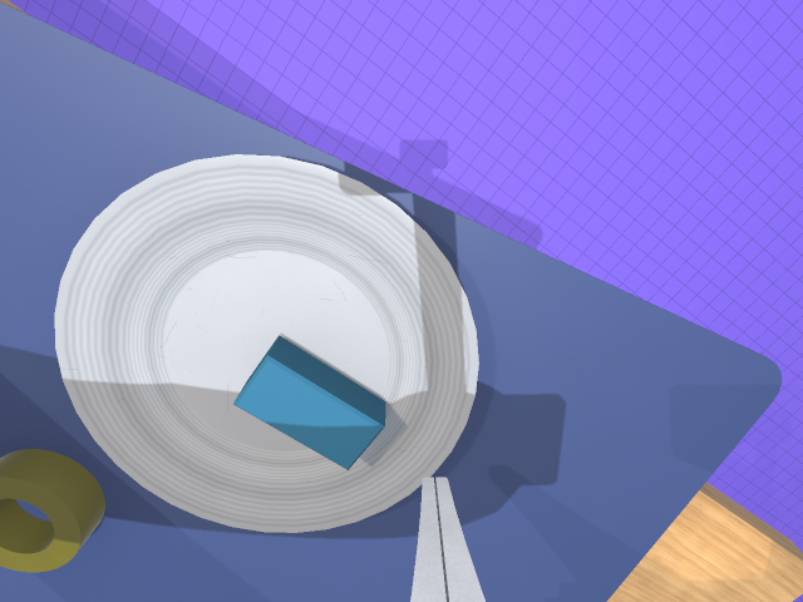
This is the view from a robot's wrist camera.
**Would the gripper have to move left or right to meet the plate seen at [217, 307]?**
Left

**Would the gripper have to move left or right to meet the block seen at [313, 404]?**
Left

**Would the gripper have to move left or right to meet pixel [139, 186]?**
Left

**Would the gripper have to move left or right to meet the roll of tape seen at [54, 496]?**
Left

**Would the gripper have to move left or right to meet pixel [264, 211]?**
Left

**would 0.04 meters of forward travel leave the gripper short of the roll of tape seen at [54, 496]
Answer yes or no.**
No

